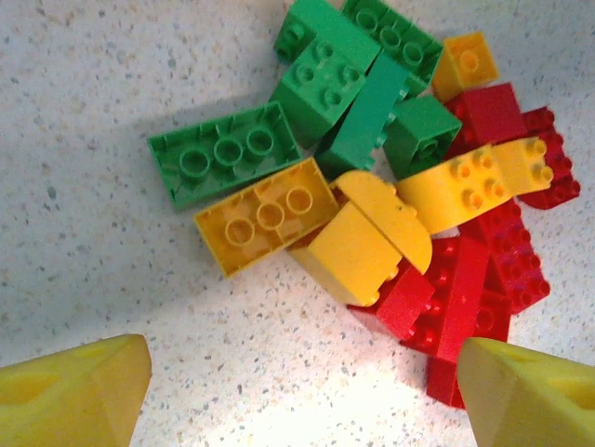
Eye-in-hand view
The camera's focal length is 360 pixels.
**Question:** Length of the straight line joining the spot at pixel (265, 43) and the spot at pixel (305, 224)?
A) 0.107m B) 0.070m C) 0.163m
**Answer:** A

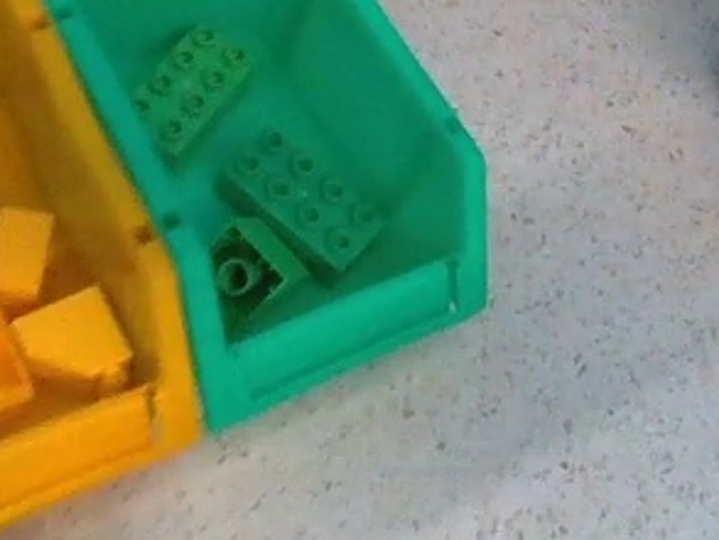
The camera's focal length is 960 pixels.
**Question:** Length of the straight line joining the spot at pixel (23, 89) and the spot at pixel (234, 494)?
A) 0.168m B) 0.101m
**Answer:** A

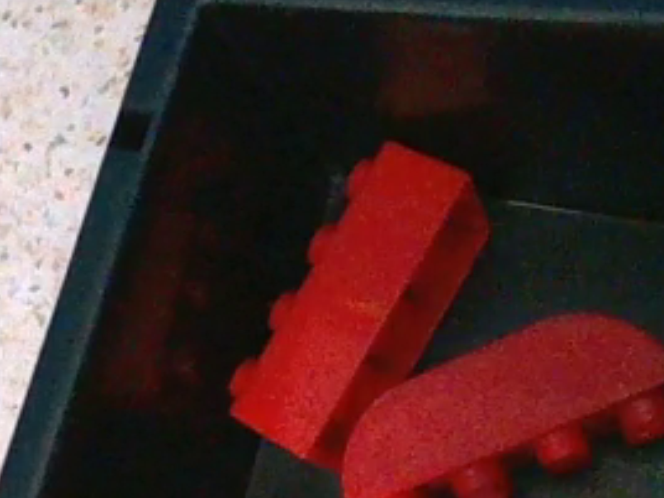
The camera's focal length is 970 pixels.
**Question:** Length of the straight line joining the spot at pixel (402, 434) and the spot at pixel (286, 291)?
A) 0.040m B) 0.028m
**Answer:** A

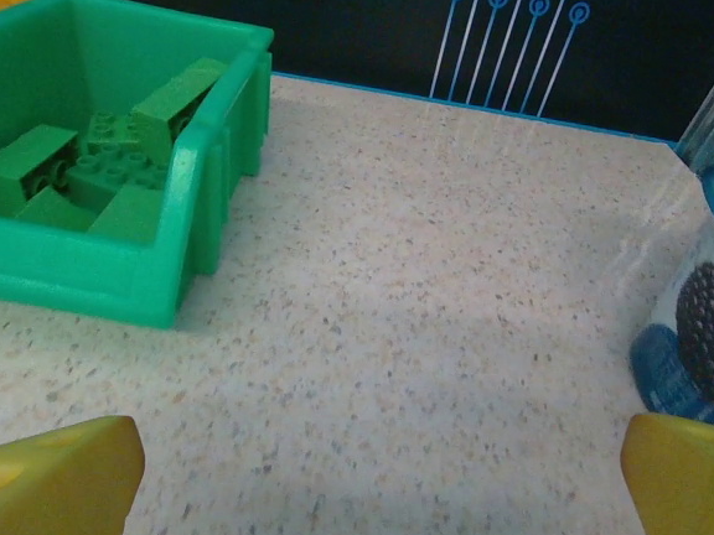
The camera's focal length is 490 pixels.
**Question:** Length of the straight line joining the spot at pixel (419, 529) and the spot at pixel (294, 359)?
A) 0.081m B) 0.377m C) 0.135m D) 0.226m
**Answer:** A

